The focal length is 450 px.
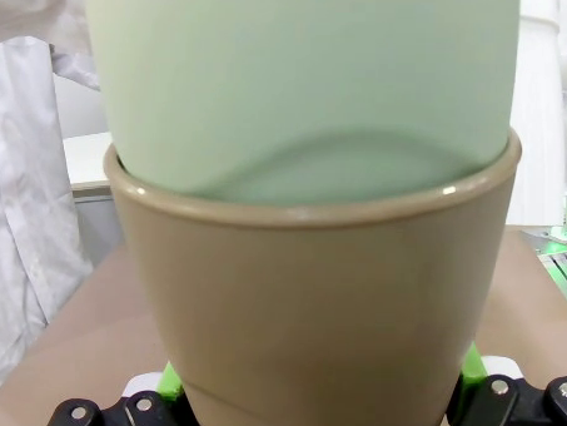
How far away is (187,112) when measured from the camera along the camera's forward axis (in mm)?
59

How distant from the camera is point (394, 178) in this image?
0.06m

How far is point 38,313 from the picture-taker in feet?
1.86

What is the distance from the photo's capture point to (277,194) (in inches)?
2.46

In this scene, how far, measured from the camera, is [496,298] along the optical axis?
1.460 feet

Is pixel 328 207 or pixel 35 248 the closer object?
pixel 328 207

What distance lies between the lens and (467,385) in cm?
9.9

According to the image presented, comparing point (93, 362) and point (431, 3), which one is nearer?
point (431, 3)

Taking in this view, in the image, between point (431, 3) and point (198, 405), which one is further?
point (198, 405)

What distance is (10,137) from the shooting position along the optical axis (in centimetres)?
50.5

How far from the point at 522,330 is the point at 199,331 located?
415mm

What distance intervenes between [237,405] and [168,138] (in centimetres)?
5.3

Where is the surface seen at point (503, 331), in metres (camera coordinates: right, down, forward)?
(0.215, 0.117, 0.398)

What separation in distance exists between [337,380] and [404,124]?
0.145ft

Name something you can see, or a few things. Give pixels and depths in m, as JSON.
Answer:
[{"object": "mint cup", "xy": [301, 33], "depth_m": 0.052}]

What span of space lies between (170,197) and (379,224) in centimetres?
3.0

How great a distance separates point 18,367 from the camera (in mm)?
428

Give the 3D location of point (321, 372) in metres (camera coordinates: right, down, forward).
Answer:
(0.006, 0.027, 0.073)
